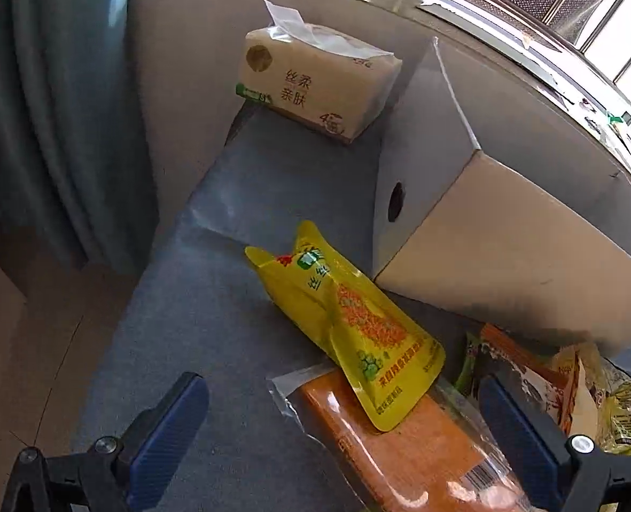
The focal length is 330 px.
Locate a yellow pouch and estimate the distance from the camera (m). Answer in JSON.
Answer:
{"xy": [352, 321], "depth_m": 0.151}

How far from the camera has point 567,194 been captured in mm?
327

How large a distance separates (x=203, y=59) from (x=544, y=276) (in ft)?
1.507

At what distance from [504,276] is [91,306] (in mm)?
805

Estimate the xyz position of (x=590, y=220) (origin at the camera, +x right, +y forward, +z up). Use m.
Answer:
(0.346, 0.308, 0.053)

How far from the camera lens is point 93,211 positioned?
0.459 metres

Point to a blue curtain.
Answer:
[48,86]

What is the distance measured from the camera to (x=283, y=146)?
272 mm

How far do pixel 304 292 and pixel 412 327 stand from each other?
0.226 feet

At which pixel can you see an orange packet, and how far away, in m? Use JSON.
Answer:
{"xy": [422, 471], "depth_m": 0.111}

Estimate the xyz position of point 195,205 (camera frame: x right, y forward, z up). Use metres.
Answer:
(-0.083, 0.216, 0.036)

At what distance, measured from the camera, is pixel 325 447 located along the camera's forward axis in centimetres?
14.7

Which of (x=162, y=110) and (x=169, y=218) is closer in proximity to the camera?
(x=162, y=110)

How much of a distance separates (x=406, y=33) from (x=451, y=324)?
12.27 inches

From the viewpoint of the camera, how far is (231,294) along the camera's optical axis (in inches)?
7.35

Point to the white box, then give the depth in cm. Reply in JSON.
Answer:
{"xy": [513, 241], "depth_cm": 15.5}

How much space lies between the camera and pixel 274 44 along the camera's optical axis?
24.4cm

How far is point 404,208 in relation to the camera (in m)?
0.194

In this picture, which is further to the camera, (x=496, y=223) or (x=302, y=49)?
(x=302, y=49)

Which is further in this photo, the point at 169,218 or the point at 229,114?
the point at 169,218

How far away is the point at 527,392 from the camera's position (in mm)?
140

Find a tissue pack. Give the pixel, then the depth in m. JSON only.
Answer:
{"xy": [315, 86], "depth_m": 0.260}
